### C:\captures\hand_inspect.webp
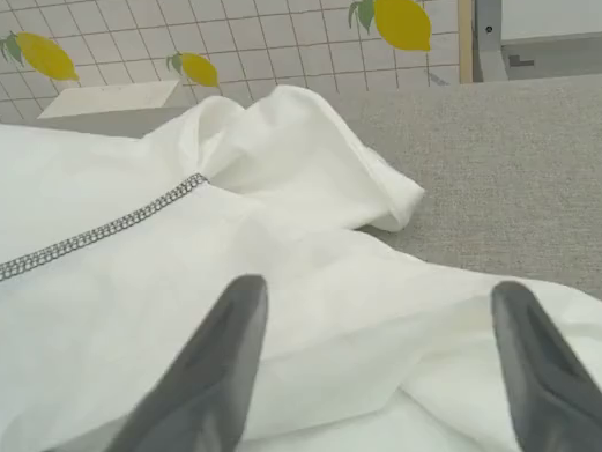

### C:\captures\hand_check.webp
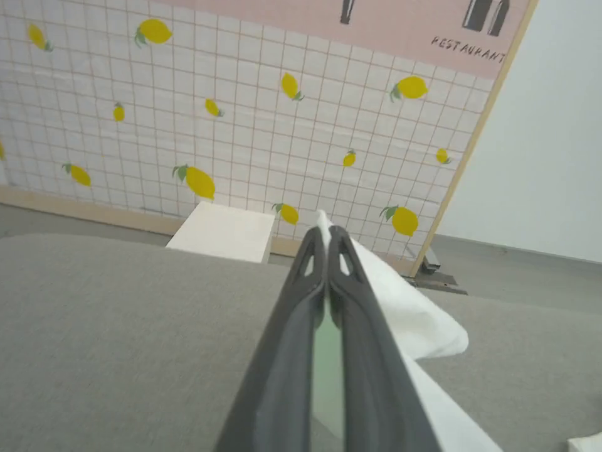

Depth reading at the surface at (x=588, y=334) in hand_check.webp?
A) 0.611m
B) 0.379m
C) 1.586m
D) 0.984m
B

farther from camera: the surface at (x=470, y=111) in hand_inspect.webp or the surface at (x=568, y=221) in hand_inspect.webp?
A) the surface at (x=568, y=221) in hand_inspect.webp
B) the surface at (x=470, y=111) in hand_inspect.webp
B

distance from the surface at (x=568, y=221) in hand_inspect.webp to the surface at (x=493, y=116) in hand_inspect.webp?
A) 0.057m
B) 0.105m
B

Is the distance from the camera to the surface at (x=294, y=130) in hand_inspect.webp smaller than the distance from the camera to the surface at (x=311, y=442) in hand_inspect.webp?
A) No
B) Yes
A

